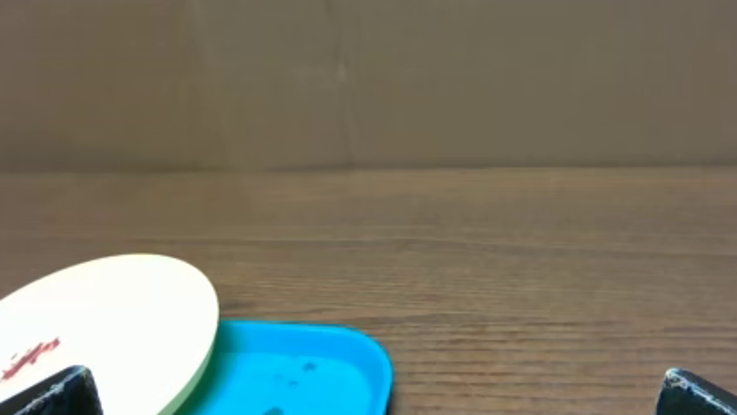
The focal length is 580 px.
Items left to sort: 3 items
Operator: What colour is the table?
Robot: Brown
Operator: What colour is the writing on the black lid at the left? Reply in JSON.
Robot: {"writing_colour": "red", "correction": "the object at the left is white, not black"}
Operator: Report the depth value at the spot seen at (380,13). Give it in cm. Round it.
Robot: approximately 55 cm
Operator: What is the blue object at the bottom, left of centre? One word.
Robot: Tray
Operator: Out of pixel (720,223) and the spot seen at (59,349), which one is the farther away?
Robot: pixel (720,223)
Operator: What's the straight distance from the spot seen at (380,13) over to the spot seen at (59,349) in cm? Round it.
Robot: approximately 39 cm
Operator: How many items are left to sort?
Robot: There are 3 items left to sort.
